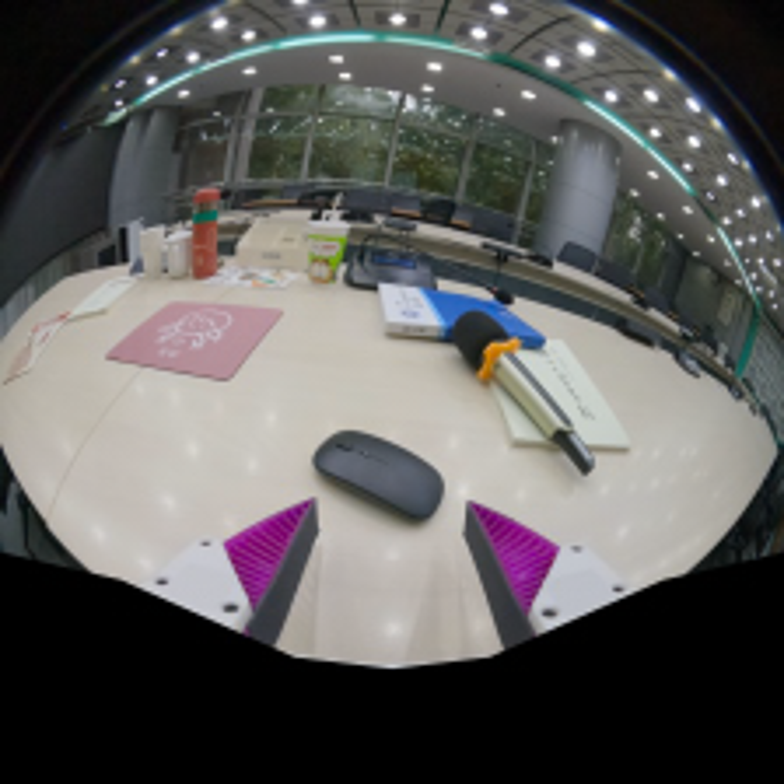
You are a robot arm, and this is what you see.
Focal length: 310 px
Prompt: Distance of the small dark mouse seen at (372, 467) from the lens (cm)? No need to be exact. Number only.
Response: 24

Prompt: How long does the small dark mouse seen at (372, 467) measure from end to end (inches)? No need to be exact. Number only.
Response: 4

